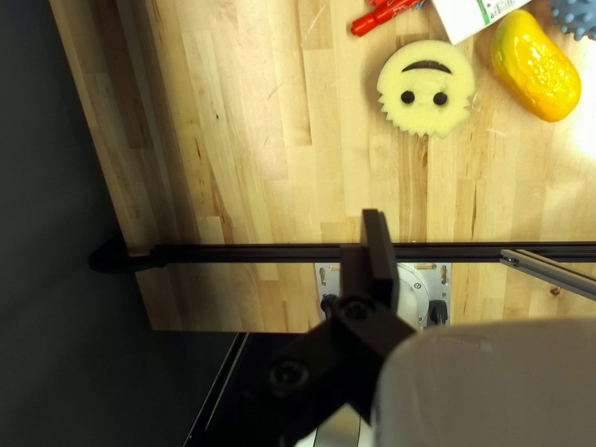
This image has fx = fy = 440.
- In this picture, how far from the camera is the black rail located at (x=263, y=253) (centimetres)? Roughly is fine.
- That's 61 centimetres.
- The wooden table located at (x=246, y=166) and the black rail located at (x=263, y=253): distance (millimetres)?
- About 122 millimetres, straight-line.
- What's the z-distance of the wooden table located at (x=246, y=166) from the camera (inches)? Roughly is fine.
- Somewhere near 23 inches.
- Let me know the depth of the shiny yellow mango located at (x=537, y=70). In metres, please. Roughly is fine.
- The camera is 0.44 metres from the shiny yellow mango located at (x=537, y=70).
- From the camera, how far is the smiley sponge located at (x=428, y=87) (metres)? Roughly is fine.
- Maybe 0.47 metres.
